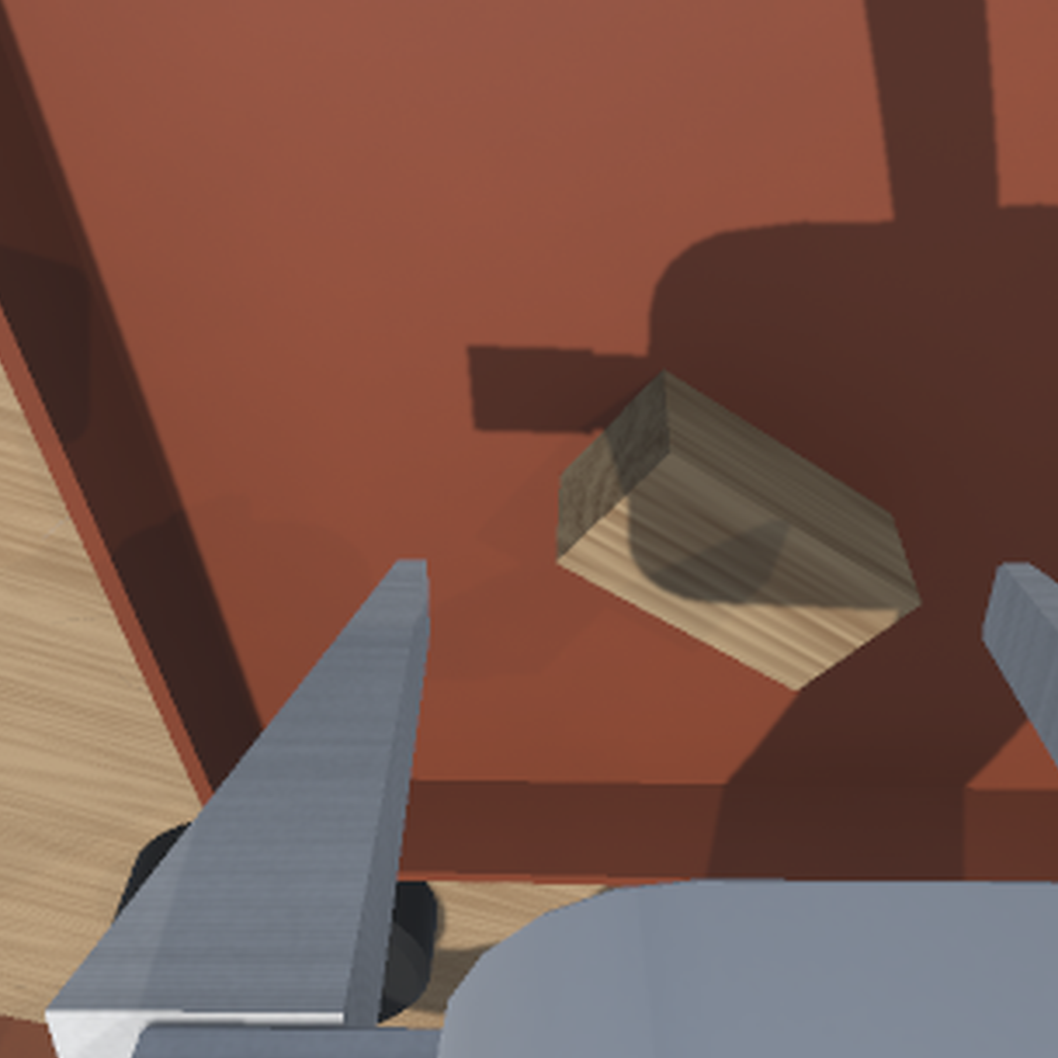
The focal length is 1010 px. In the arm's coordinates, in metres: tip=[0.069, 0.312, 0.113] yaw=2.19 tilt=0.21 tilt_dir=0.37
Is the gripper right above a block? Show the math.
Block: at (730, 535)
Spot straight below the gripper: (681, 354)
Error right in the image ≈ 0.009 m
Error up in the image ≈ -0.020 m
Image right, in the arm's axes = (cos(yaw), sin(yaw)) = (cos(2.19), sin(2.19)) = (-0.580, 0.814)
Image up, in the arm's axes = (-sin(yaw), cos(yaw)) = (-0.814, -0.580)
Move = error right × image right + error up × image up = 0.009 × (-0.580, 0.814) + (-0.020) × (-0.814, -0.580) = (0.011, 0.019) m
Goal = tip + move = (0.069, 0.312) + (0.011, 0.019) = (0.080, 0.331) m
Distance to move = √(0.011² + 0.019²) = 0.022 m
Lined up (within 0.02 m)? 0.022 ≥ 0.02, so no
